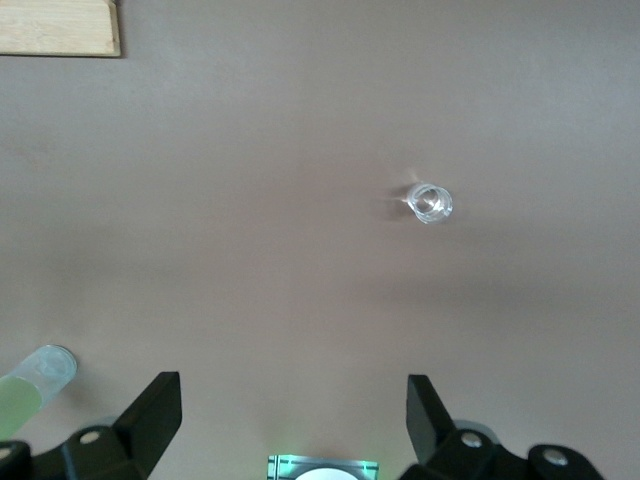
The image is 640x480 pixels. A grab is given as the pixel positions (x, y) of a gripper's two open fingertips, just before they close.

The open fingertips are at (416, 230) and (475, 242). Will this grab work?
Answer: No

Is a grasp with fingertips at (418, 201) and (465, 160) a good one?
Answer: No

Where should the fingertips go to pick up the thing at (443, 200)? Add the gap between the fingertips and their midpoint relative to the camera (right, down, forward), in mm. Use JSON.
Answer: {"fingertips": [[413, 223], [446, 180]], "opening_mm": 74, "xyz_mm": [152, -56, 548]}

